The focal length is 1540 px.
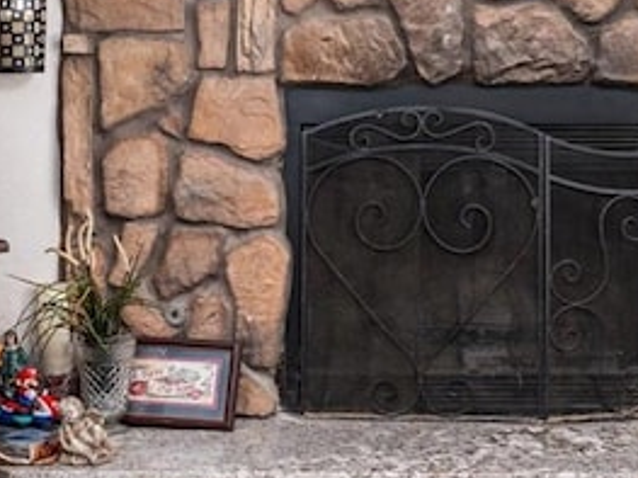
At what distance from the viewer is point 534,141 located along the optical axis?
3684 mm

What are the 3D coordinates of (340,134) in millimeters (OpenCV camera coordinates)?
(53, -252, 3714)

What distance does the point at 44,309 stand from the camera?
3640 millimetres

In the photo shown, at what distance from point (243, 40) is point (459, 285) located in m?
0.79

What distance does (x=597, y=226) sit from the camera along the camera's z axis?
3698 millimetres

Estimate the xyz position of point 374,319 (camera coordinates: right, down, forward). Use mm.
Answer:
(136, 193, 3746)

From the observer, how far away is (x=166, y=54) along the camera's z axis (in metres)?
3.69

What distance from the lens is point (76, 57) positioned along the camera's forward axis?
370cm

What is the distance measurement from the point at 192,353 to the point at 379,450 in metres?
0.53

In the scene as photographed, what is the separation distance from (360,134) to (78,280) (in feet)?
2.45

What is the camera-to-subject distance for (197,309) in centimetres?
373

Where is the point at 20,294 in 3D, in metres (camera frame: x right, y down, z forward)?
(-0.70, 0.13, 3.69)

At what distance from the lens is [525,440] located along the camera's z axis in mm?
3525

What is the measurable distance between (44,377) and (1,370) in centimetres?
15

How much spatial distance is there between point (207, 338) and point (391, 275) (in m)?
0.47

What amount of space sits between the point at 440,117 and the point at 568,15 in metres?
0.39

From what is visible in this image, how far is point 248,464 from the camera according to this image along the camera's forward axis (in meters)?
3.33

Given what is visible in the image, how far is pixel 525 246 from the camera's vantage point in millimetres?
3703
